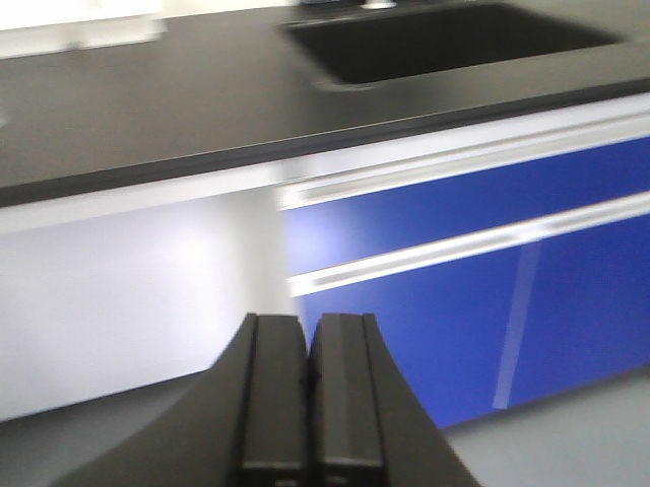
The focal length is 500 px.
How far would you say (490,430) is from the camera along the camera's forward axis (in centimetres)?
120.9

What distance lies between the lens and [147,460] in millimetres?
70

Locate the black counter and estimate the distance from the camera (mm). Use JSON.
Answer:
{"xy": [152, 112], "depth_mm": 654}

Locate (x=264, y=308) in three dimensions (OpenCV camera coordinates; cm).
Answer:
(-11.4, 20.7, 117.6)

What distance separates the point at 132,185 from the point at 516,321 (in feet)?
2.195

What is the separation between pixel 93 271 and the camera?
3.511ft

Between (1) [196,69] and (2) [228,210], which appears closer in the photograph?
(1) [196,69]

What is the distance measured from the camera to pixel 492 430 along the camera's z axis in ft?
3.966

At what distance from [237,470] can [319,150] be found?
518 mm

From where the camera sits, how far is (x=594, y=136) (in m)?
0.701

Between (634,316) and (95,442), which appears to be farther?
(95,442)

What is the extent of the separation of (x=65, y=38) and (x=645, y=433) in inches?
56.39

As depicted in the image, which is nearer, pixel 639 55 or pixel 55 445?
pixel 639 55

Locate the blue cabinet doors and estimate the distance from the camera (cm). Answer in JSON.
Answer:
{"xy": [488, 264], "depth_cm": 76.7}

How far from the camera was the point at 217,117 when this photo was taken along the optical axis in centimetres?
62.5

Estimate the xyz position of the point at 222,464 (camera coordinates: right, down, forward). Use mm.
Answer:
(-13, 34, 70)

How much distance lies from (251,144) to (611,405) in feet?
3.910

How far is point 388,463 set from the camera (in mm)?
74

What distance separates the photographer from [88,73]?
80.6cm
